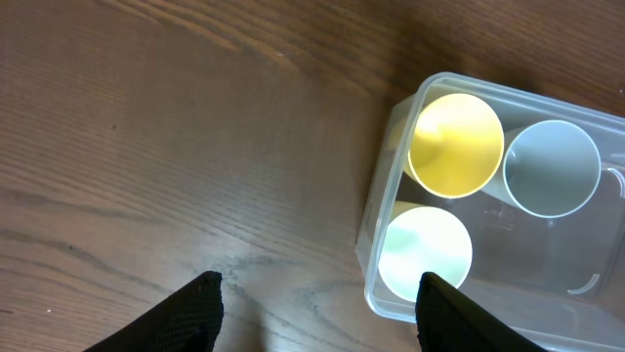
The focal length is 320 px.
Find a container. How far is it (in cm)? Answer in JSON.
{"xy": [545, 280], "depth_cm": 35.3}
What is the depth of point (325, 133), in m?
0.318
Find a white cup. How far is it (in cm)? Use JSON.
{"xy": [545, 180], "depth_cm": 28.9}
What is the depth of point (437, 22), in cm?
31.4
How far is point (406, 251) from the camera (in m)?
0.247
